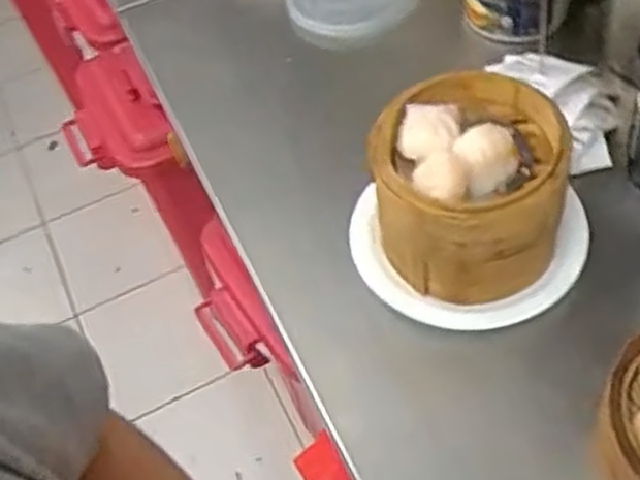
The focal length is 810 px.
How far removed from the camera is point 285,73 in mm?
867

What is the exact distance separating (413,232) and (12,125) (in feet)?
5.77

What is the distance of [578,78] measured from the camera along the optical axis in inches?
27.71

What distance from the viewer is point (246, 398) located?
152.8 centimetres

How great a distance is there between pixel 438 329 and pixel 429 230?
89 mm

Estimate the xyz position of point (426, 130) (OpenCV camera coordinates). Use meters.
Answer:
(0.078, -0.080, 0.582)

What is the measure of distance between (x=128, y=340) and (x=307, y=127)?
0.98 m

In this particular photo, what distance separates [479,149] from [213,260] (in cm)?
57.7

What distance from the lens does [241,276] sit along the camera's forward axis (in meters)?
1.05

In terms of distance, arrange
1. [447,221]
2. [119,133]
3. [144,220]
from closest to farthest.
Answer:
[447,221]
[119,133]
[144,220]

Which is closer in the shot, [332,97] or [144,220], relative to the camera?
[332,97]

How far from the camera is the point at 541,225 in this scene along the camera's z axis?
565 millimetres

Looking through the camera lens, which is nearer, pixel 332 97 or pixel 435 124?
pixel 435 124

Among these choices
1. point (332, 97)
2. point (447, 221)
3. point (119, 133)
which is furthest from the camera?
point (119, 133)

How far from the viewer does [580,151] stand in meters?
0.69

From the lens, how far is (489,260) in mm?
581

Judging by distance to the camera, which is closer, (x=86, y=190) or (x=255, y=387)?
(x=255, y=387)

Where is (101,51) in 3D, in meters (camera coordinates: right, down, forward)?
(-0.376, -0.327, 1.403)

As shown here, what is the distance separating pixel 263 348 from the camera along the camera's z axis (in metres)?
1.03

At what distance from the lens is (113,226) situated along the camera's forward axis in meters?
1.87

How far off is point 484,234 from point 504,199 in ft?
0.09

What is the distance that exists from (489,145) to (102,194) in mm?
1458

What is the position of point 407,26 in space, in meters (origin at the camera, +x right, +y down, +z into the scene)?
(0.091, -0.224, 0.831)
